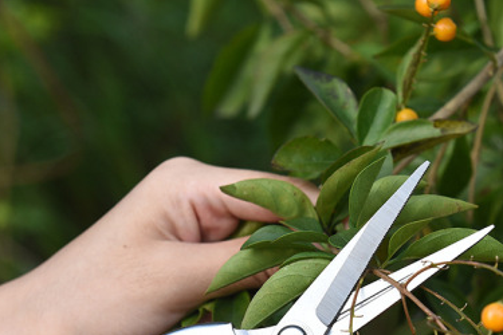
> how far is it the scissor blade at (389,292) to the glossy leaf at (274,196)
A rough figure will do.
0.05 meters.
